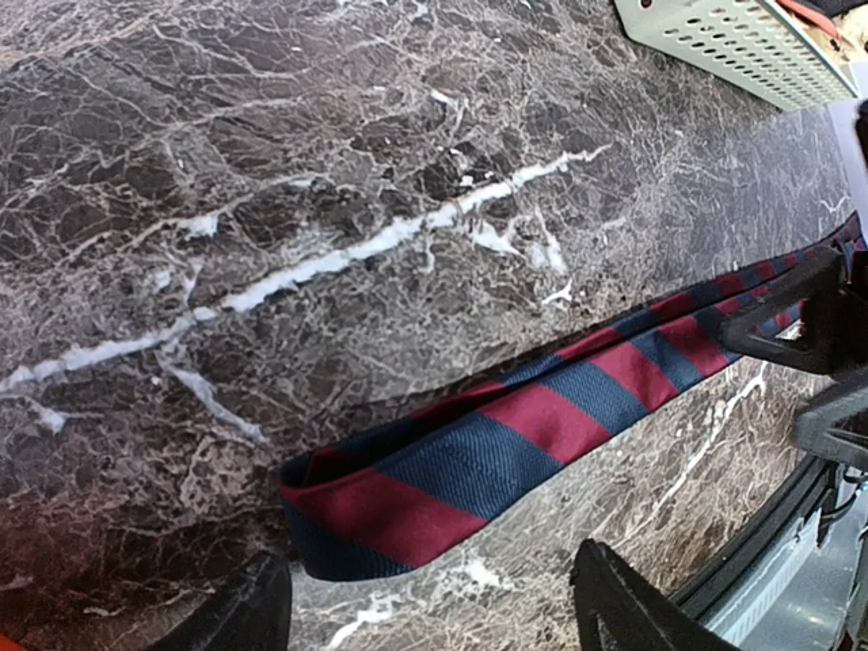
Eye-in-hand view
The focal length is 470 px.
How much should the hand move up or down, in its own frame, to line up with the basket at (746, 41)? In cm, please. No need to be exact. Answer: 16 centimeters up
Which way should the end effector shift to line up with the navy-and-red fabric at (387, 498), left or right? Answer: left
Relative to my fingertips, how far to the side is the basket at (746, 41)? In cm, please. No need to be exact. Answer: 19 centimeters right
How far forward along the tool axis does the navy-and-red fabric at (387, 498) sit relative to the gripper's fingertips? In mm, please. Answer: 27 millimeters
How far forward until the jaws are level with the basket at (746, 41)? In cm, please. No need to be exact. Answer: 18 centimeters
